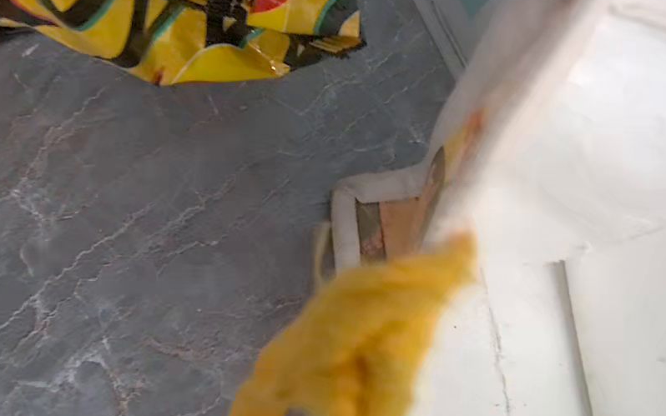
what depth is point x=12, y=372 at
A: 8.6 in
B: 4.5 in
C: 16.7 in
A
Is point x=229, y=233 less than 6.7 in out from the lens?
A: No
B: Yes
A
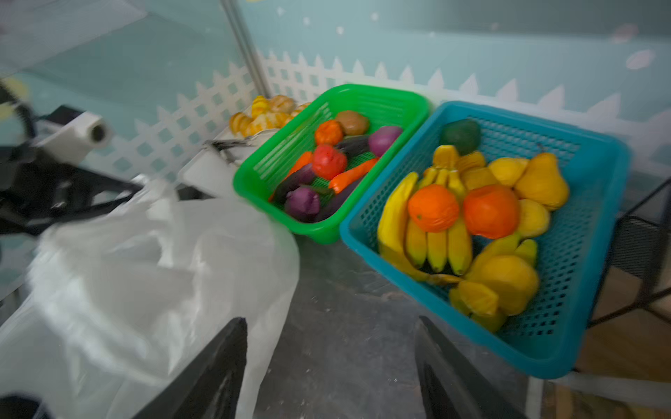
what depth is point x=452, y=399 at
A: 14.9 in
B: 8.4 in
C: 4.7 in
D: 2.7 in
D
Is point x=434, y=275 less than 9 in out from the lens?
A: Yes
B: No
B
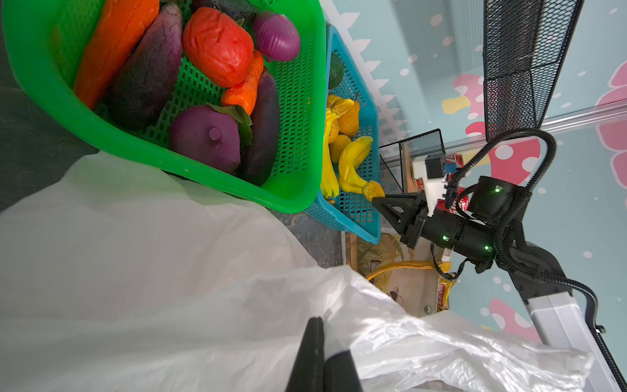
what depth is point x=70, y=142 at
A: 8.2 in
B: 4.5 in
A
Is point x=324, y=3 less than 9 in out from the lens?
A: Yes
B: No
B
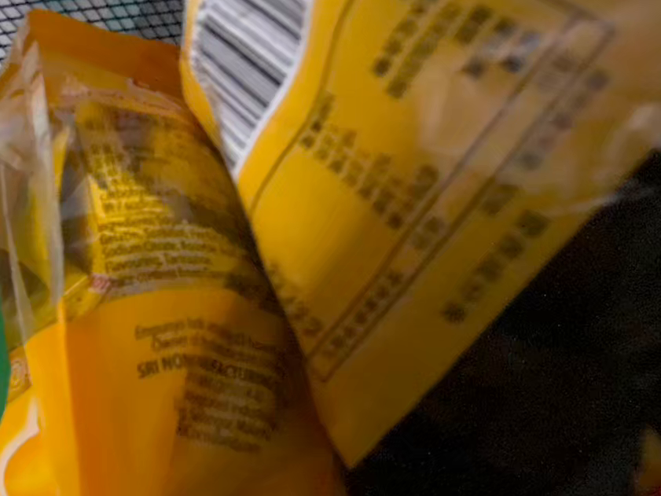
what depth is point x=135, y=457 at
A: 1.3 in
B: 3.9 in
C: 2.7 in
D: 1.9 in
C
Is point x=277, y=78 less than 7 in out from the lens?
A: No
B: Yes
B
